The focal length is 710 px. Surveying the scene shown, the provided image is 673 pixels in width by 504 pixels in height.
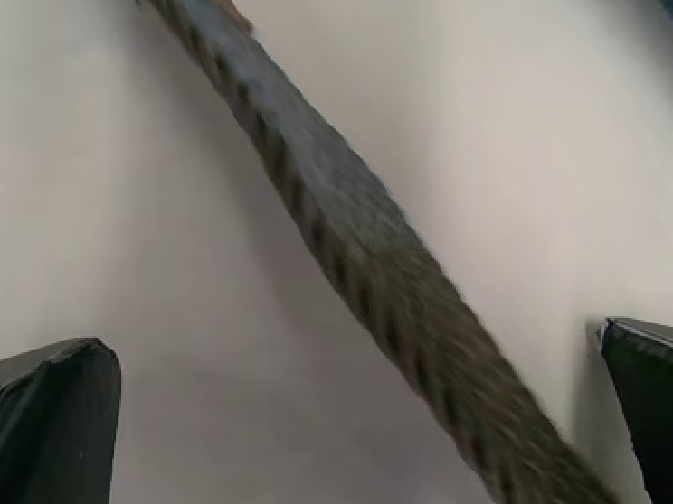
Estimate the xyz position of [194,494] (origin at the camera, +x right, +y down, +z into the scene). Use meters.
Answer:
(-0.020, 0.034, 0.095)

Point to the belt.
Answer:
[348,208]

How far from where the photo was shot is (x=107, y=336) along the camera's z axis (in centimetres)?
10.5

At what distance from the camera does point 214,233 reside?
107mm

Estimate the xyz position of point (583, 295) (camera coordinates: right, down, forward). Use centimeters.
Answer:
(3.6, 0.6, 10.3)

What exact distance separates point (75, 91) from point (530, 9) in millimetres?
77

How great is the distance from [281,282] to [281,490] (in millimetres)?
30

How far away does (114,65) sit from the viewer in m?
0.118

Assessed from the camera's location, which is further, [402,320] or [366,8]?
[366,8]

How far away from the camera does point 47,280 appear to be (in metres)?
0.110

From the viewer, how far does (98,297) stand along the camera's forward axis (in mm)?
108

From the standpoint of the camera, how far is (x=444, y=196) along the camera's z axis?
4.20 inches

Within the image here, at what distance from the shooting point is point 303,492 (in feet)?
0.309

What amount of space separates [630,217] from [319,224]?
48 mm

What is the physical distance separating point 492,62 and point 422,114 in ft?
0.050

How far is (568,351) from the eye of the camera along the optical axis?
0.332 ft
